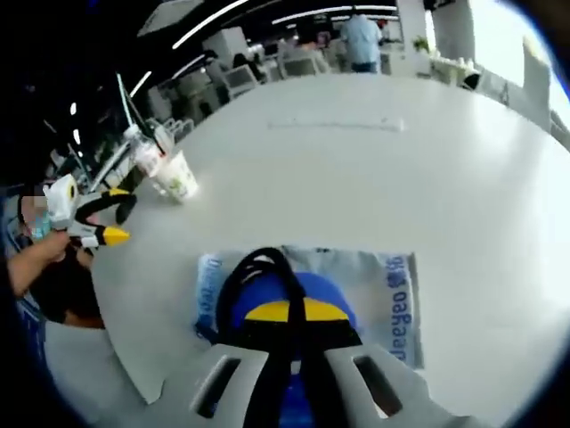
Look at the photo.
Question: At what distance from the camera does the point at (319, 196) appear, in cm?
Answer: Approximately 22.7 cm.

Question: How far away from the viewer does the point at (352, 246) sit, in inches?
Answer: Approximately 6.9 in.

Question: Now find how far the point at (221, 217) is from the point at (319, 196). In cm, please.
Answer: Approximately 13.9 cm.

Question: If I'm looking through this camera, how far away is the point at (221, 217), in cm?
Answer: Approximately 25.4 cm.

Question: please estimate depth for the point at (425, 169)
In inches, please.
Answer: Approximately 8.1 in.

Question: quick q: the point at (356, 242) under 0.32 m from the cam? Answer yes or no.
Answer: Yes.

